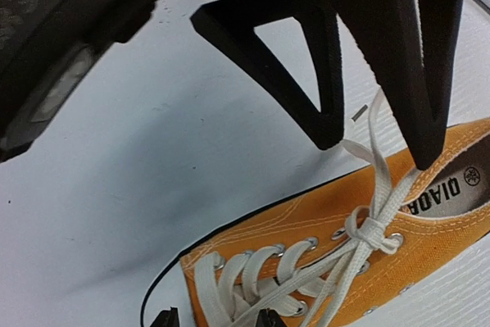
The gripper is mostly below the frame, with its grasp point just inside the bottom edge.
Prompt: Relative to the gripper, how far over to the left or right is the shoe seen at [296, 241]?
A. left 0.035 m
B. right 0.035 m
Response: B.

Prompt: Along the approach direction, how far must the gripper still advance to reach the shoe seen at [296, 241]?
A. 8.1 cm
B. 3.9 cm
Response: B.

